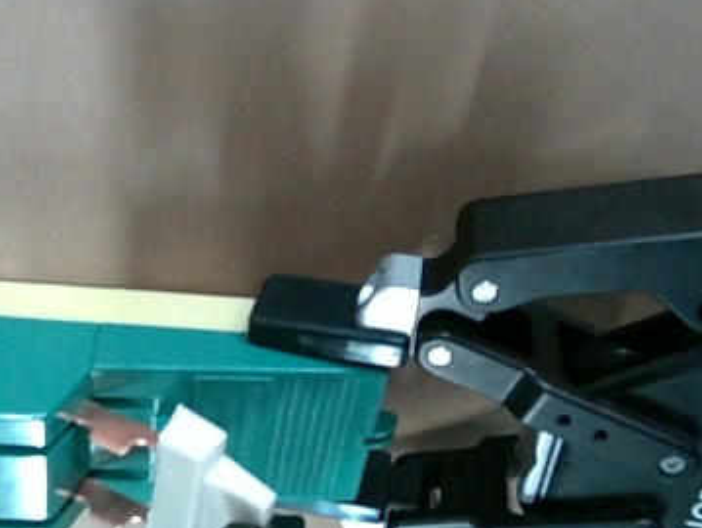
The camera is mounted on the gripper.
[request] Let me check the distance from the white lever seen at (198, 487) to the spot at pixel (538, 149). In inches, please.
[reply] 4.3 inches
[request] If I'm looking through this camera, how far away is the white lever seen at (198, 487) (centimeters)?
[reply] 14.8 centimeters
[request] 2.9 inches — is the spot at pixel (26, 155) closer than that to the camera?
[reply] no
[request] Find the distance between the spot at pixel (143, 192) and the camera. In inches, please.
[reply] 6.8 inches
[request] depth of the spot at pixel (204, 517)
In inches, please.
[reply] 6.0 inches
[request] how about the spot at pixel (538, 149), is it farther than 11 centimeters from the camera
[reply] yes
